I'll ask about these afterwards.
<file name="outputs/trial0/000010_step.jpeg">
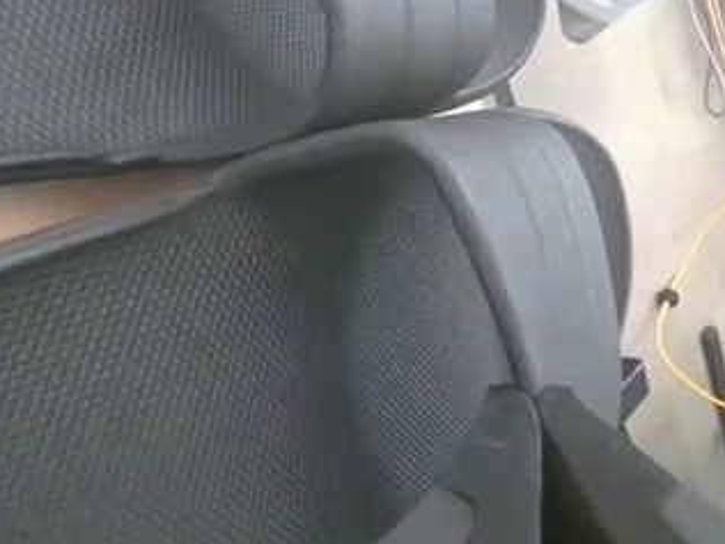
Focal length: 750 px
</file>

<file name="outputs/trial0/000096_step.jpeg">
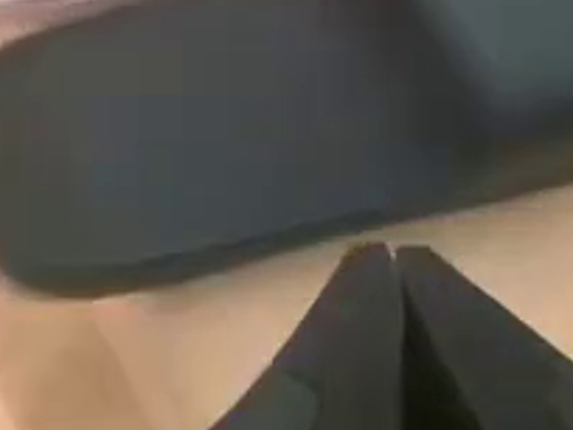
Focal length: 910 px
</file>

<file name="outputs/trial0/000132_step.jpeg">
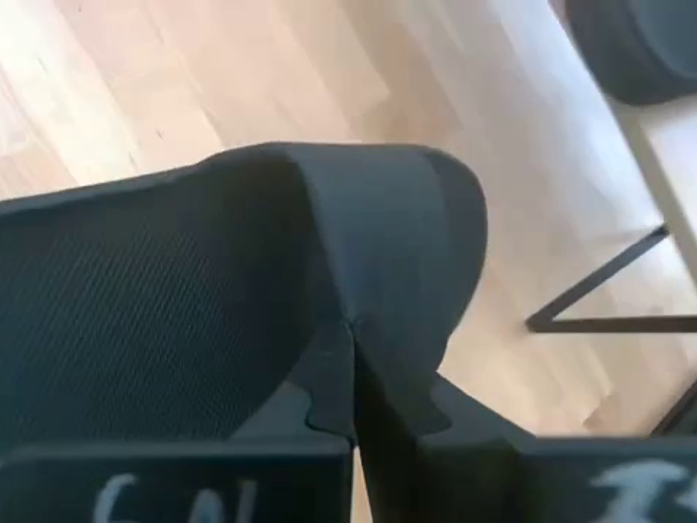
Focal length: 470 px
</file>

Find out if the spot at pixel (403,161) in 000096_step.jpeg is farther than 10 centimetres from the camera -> Yes.
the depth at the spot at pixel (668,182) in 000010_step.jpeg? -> Roughly 243 centimetres.
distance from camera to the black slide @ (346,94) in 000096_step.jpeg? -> Roughly 25 centimetres.
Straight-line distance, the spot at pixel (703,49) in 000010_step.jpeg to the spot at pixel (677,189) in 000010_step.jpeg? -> Roughly 56 centimetres.
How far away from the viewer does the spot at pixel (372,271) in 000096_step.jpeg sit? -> Roughly 9 centimetres.
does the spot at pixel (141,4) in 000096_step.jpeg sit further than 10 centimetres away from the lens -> Yes.
